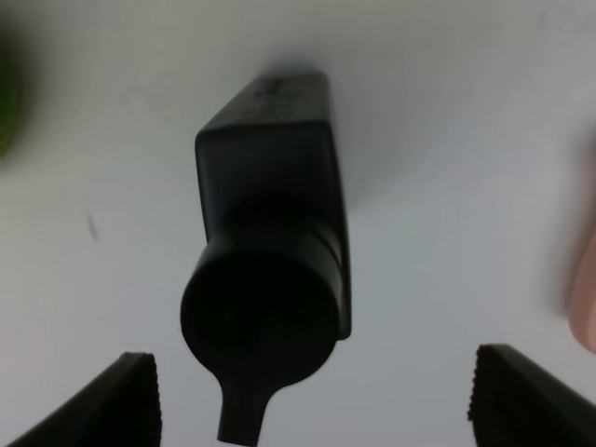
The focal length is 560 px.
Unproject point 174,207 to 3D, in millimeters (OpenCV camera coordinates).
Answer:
(-54, -8, 237)

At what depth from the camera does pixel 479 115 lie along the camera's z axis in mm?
222

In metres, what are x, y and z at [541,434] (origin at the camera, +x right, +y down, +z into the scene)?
(0.038, 0.033, 0.091)

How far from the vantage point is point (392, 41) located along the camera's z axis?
8.35 inches

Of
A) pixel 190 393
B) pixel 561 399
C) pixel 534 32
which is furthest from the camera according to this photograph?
pixel 190 393

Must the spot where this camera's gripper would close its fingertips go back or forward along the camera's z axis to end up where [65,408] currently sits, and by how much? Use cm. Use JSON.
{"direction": "back", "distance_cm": 2.9}

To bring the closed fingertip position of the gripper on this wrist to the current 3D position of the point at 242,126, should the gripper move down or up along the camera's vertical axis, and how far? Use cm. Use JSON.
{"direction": "up", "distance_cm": 5.2}

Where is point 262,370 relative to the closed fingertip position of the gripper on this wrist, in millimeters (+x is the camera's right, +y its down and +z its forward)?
(-11, -3, -16)

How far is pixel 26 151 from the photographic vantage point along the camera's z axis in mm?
230

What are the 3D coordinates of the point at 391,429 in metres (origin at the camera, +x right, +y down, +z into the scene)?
(0.043, 0.099, 0.276)

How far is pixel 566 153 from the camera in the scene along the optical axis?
0.749ft

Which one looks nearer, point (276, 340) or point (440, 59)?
point (276, 340)

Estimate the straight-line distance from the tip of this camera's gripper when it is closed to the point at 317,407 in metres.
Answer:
0.16

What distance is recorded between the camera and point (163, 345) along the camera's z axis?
261 millimetres

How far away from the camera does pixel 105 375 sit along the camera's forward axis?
4.17 inches

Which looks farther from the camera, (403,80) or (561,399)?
(403,80)

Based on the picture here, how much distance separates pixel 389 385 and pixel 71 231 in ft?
0.52

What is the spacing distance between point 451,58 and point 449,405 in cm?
15.9

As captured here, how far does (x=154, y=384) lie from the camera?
4.54 inches

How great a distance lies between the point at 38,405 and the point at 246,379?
20.8cm

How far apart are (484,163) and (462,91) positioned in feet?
0.10

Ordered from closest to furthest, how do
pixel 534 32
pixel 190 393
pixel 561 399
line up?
pixel 561 399
pixel 534 32
pixel 190 393

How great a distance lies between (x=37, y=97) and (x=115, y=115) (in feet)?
0.10

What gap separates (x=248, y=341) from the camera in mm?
107

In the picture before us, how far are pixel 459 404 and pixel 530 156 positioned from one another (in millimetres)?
121

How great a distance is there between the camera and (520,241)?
24.2 centimetres

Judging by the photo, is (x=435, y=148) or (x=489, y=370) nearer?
(x=489, y=370)
